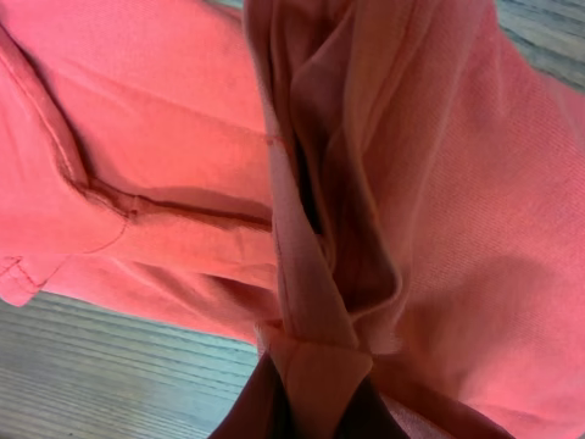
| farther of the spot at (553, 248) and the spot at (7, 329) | the spot at (7, 329) |
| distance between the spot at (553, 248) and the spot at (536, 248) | 0.3 inches |
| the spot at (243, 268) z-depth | 7.0 inches |
